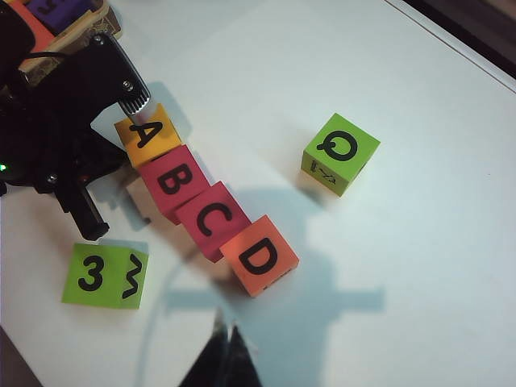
Distance of the cube near (337, 153) relative to the orange block near (259, 254)?
(a) 0.065 metres
(b) 0.117 metres
(b)
Planning a pinch grasp on the orange block near (259, 254): how wide is it?
(a) 0.051 metres
(b) 0.076 metres
(a)
The cube near (337, 153): how wide?
(a) 0.005 metres
(b) 0.011 metres
(c) 0.051 metres
(d) 0.024 metres
(c)
depth from camera for the orange block near (259, 254)
(a) 0.166 metres
(b) 0.315 metres
(c) 0.046 metres
(d) 0.088 metres
(b)
